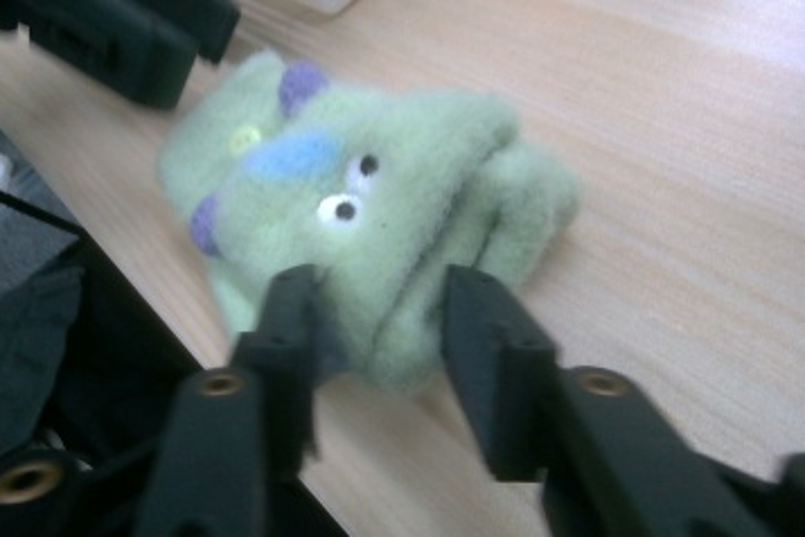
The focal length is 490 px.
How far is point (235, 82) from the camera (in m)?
0.128
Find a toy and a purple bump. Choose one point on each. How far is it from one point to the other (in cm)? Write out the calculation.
Toy: at (366, 183), depth ≈ 9.1 cm
Purple bump: at (305, 82), depth ≈ 11.1 cm
Difference in the image plane ≈ 2.9 cm
Depth difference = 11.1 - 9.1 = 2.0 cm
Distance = sqrt(difference in the image plane^2 + depth difference^2) = sqrt(2.9^2 + 2.0^2) = 3.5 cm
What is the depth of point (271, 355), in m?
0.067
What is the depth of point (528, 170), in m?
0.087
